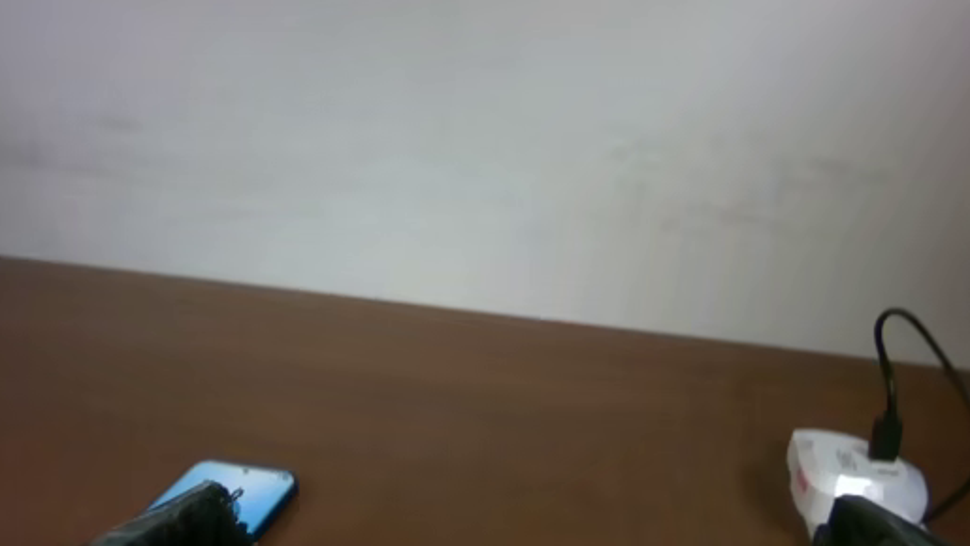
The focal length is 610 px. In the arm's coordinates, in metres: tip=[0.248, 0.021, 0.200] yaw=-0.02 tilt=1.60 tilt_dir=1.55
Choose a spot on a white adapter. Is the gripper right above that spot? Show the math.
White adapter: at (831, 469)
Where the gripper would land: below the image
Offset right in the image ≈ 0.182 m
Offset up in the image ≈ 0.219 m
Image right, in the arm's axes = (cos(yaw), sin(yaw)) = (cos(-0.02), sin(-0.02)) = (1.000, -0.020)
Image up, in the arm's axes = (-sin(yaw), cos(yaw)) = (0.020, 1.000)
Move = offset right * image right + offset up * image up = 0.182 * (1.000, -0.020) + 0.219 * (0.020, 1.000) = (0.186, 0.215) m
New position = tip + move = (0.248, 0.021) + (0.186, 0.215) = (0.434, 0.236) m
Distance to move = sqrt(0.186^2 + 0.215^2) = 0.284 m
Lined up (within 0.02 m)? 0.284 >= 0.02, so no
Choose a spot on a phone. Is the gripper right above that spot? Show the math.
Phone: at (262, 486)
Where the gripper would land: below the image
Offset right in the image ≈ -0.166 m
Offset up in the image ≈ 0.236 m
Image right, in the arm's axes = (cos(yaw), sin(yaw)) = (cos(-0.02), sin(-0.02)) = (1.000, -0.020)
Image up, in the arm's axes = (-sin(yaw), cos(yaw)) = (0.020, 1.000)
Move = offset right * image right + offset up * image up = -0.166 * (1.000, -0.020) + 0.236 * (0.020, 1.000) = (-0.161, 0.239) m
New position = tip + move = (0.248, 0.021) + (-0.161, 0.239) = (0.087, 0.260) m
Distance to move = sqrt((-0.161)^2 + 0.239^2) = 0.288 m
Lined up (within 0.02 m)? 0.288 >= 0.02, so no
